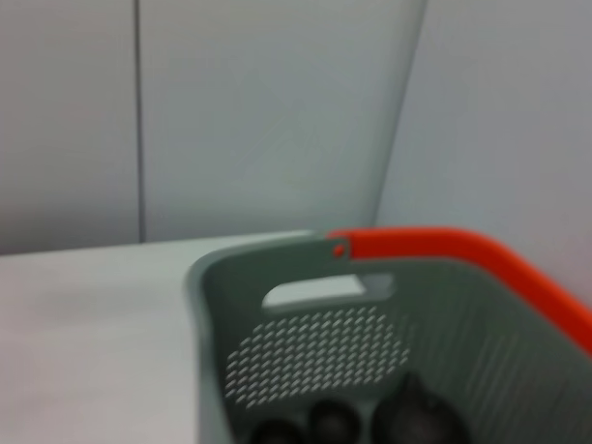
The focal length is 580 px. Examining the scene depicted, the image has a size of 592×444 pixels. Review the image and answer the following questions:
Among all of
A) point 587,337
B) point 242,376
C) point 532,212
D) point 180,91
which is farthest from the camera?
point 180,91

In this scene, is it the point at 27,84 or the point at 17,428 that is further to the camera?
the point at 27,84

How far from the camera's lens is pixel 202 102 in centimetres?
70.5

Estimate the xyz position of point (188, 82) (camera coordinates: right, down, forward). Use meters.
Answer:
(-0.126, -0.163, 0.688)

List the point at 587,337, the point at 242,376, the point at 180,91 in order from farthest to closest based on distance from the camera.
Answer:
the point at 180,91 > the point at 242,376 > the point at 587,337

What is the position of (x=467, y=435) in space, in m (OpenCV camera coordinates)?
(0.145, 0.180, 0.497)

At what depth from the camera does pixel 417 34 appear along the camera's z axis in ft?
2.443

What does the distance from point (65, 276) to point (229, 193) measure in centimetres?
23.4

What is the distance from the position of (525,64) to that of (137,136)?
43.7 centimetres

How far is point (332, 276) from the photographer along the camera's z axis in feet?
1.477

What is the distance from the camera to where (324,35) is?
0.706m

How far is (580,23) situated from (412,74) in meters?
0.264

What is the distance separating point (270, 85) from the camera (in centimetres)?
71.9

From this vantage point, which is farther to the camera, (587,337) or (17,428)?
(17,428)

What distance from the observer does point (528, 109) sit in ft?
1.924

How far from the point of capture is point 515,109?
0.604m

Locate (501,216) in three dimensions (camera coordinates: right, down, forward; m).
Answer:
(0.221, -0.006, 0.632)

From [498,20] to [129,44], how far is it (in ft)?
1.296

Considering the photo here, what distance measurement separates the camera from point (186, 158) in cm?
73.8

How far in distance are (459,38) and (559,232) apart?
257 millimetres

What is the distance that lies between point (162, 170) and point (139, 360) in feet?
0.881

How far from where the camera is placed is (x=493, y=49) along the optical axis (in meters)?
0.627
